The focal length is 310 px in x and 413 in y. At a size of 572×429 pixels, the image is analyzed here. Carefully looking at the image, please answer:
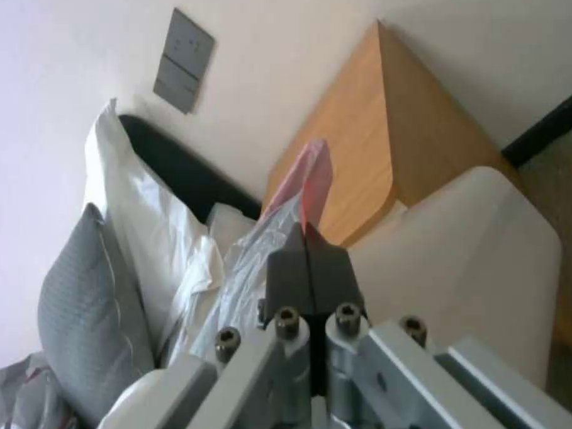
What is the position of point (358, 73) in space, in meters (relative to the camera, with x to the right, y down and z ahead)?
(0.130, -0.189, 0.549)

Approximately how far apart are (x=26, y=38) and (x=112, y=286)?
1.545ft

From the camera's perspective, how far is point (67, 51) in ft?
2.264

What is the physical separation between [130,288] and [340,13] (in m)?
0.635

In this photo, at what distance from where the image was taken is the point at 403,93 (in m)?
0.485

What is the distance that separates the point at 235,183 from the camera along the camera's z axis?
875 mm

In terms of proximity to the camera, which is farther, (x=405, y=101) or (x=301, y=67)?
(x=301, y=67)

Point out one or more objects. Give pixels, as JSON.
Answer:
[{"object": "trash can", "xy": [469, 260]}]

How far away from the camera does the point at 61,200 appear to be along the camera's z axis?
39.40 inches

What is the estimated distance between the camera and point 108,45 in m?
0.672

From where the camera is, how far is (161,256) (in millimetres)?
732

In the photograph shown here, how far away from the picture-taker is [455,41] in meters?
0.587

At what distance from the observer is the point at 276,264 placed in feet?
0.400

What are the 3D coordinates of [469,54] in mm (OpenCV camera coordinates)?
(357, -234, 596)

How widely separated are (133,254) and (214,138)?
0.292 m

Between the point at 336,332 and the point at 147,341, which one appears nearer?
the point at 336,332

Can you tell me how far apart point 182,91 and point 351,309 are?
0.716 m

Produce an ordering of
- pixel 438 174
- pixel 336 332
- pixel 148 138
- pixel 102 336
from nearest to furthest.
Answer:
1. pixel 336 332
2. pixel 438 174
3. pixel 102 336
4. pixel 148 138
